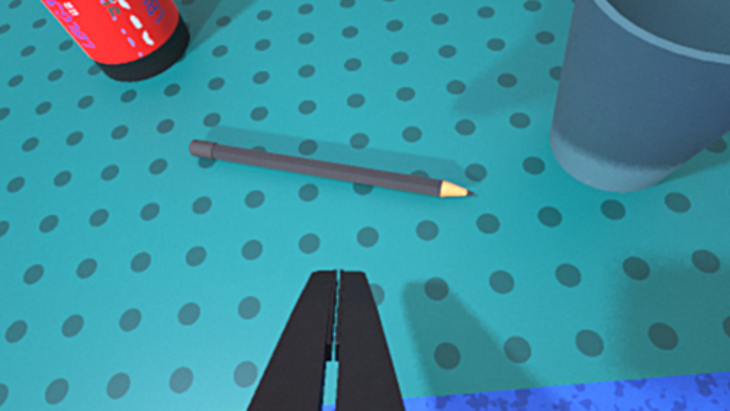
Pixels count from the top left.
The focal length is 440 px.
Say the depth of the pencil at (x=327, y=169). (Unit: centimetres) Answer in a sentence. The range from the camera to the pencil at (x=327, y=169) is 20.0 centimetres.
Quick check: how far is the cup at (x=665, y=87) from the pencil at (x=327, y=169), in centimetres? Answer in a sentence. A string stretched from the cup at (x=665, y=87) to the pencil at (x=327, y=169) would measure 12.7 centimetres.
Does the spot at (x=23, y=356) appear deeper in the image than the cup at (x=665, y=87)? yes
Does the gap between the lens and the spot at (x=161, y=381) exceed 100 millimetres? yes
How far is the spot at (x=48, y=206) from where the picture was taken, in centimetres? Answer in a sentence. The depth of the spot at (x=48, y=206) is 21.7 centimetres.
